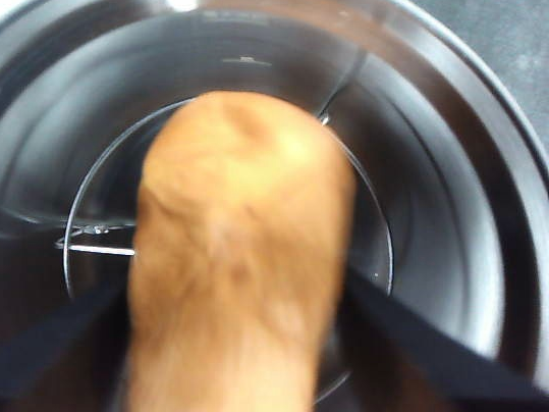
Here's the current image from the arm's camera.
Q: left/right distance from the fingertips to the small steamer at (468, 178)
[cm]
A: Right: 5.4 cm
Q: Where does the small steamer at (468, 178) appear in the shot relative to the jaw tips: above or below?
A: Above
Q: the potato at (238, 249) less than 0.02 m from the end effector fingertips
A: No
